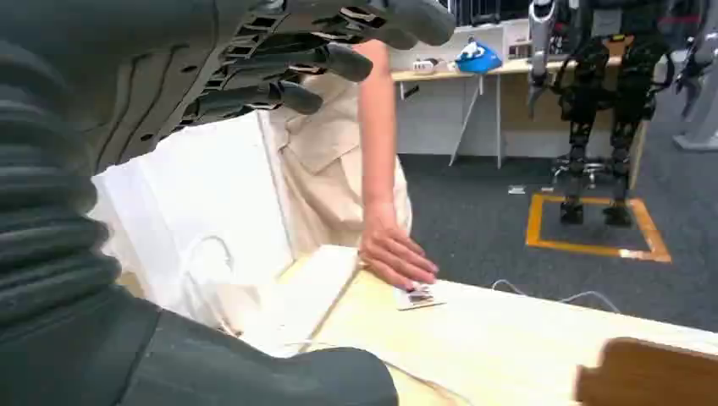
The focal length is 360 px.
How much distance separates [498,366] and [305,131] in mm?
569

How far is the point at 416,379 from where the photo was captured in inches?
12.24

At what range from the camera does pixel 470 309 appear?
379 millimetres

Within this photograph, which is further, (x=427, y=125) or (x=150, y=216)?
(x=427, y=125)

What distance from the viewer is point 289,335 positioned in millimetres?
351

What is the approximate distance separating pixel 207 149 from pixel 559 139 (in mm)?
2354

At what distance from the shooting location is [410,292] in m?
0.413

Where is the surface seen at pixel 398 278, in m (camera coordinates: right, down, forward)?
(0.039, 0.086, 0.424)

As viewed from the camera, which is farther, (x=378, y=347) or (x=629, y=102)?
(x=629, y=102)

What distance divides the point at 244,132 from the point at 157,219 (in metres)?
0.131

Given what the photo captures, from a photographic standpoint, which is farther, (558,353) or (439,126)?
(439,126)

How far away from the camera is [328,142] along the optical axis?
0.737 metres

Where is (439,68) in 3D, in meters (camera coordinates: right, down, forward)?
(0.461, -0.842, 2.221)

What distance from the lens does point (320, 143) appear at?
739 millimetres

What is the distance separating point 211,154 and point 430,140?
7.683ft

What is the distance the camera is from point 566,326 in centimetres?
34.5

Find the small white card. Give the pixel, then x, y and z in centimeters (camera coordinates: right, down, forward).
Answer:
[416,296], at (5.7, 10.2, 40.5)

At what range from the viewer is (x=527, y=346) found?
328mm
